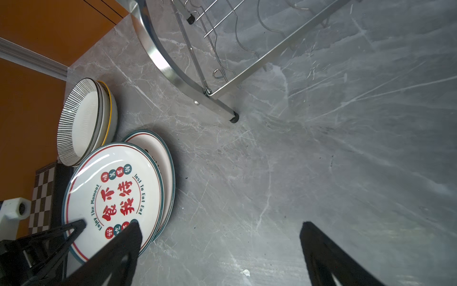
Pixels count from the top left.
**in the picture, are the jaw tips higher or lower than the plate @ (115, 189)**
lower

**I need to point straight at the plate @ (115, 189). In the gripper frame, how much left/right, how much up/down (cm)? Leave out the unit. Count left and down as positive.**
21.2, 13.0

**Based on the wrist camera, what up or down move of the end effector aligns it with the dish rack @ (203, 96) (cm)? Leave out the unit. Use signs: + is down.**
-4.8

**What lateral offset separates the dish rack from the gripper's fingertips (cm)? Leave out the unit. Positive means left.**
2.4

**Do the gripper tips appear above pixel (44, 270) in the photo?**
yes

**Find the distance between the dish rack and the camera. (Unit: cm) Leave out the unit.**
18.0

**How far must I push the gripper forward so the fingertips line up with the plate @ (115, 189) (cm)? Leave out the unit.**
17.4

